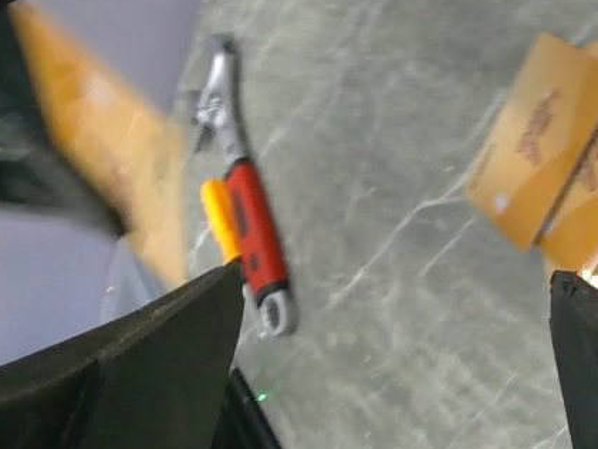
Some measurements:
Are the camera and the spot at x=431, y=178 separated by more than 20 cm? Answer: yes
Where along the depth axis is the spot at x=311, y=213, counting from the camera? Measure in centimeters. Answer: about 41.6 cm
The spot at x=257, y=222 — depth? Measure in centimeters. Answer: about 45.0 cm
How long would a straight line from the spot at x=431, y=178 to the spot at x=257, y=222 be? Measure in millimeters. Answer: about 164 mm
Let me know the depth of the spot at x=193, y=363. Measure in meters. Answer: about 0.124 m
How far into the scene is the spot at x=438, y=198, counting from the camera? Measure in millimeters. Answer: about 316 mm
